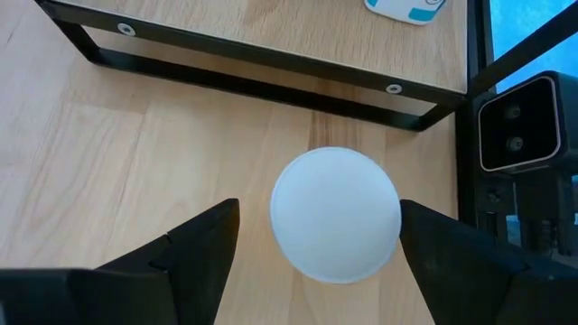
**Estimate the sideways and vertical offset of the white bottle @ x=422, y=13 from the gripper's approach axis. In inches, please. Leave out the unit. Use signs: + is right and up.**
2.1, 3.0

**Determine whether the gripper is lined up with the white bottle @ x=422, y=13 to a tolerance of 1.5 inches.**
no

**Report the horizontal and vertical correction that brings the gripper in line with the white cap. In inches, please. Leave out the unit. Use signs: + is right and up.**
0.2, 0.3

